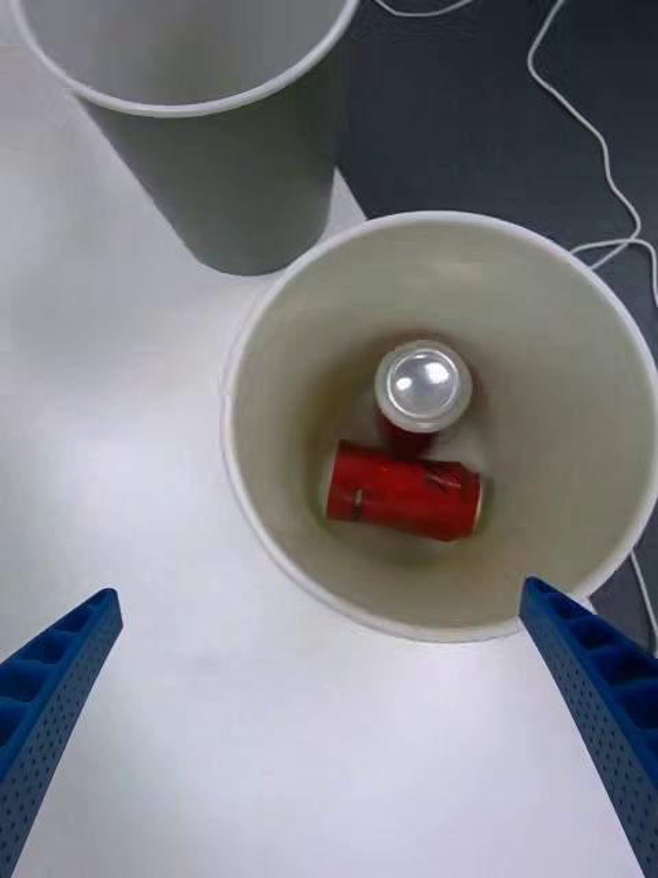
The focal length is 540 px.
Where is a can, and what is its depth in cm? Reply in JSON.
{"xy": [442, 501], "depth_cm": 41.4}
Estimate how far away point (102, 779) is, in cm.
44.6
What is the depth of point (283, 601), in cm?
48.1
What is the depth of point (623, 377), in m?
0.268
